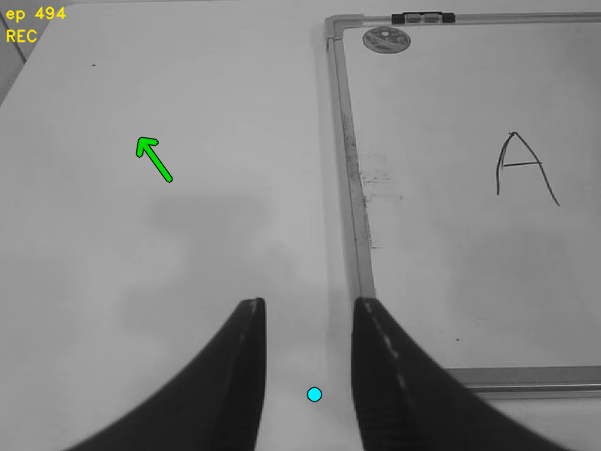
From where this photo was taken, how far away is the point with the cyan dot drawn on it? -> 29.7cm.
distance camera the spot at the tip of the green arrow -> 44.3cm.
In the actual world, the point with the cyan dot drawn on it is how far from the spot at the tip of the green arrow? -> 28.6cm.
